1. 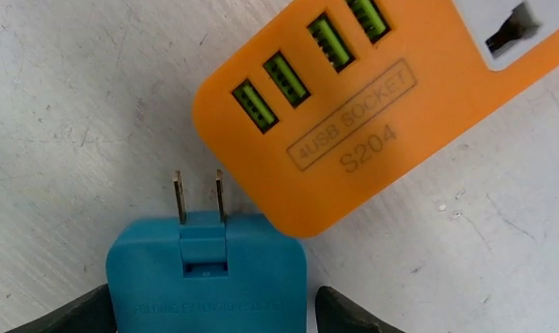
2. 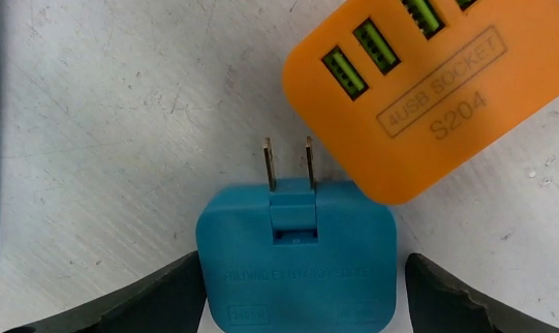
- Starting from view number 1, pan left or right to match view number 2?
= left
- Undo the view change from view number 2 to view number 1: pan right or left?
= left
